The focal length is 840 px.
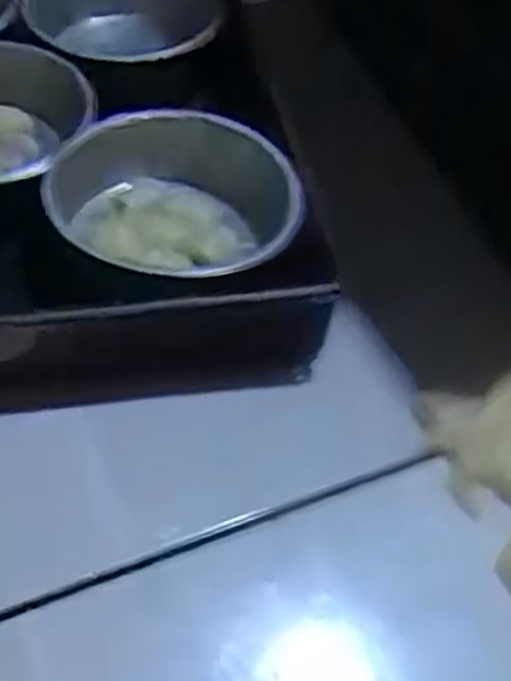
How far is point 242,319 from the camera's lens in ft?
1.608

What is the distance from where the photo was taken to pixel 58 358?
484 mm

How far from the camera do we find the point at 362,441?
0.617 metres

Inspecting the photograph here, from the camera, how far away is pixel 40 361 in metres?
0.483

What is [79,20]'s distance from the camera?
0.757 metres

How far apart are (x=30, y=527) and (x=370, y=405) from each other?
26.8cm

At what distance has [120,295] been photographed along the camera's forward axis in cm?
47.8

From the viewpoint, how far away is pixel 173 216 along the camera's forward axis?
575mm

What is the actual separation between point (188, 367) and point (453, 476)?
0.164 meters

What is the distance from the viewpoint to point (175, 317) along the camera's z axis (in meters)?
0.476

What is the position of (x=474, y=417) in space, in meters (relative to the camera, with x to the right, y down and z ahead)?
(0.126, 0.047, 0.509)

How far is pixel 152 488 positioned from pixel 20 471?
9.8cm

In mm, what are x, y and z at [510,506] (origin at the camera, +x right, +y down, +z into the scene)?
(139, 93, 478)

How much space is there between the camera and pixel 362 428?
24.16 inches

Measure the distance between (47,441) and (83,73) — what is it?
0.283 m

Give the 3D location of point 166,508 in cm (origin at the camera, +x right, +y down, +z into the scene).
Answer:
(-6.8, 12.8, 62.4)

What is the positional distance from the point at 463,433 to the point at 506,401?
3.4cm
